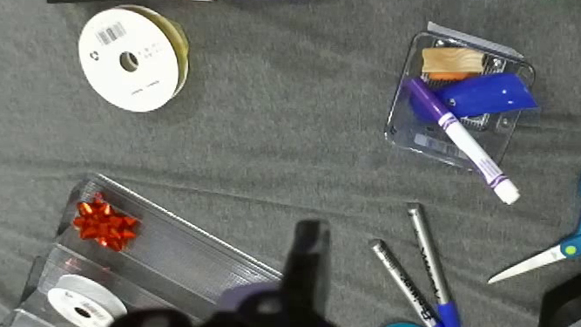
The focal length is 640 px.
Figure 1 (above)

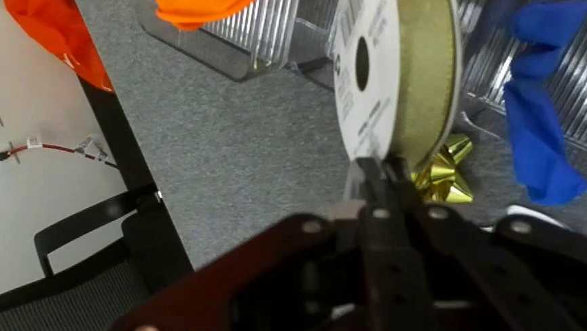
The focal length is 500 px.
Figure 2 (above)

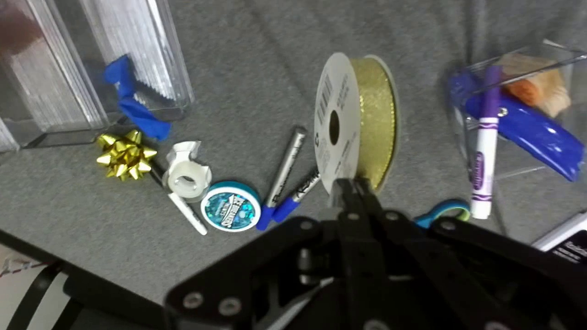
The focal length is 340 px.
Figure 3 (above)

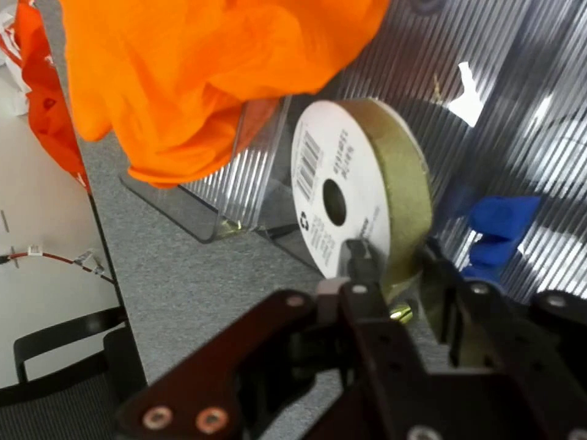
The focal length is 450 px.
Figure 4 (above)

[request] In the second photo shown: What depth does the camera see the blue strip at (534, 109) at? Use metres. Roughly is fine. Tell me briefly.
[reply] About 0.22 m.
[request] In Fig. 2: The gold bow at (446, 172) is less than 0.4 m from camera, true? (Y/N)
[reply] Y
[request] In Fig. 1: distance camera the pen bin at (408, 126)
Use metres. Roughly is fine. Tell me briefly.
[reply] Approximately 0.61 m.
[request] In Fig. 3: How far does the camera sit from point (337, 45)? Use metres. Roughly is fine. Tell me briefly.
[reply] I'd say 0.33 m.
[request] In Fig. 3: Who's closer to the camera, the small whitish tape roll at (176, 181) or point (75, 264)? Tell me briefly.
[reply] I'd say the small whitish tape roll at (176, 181).
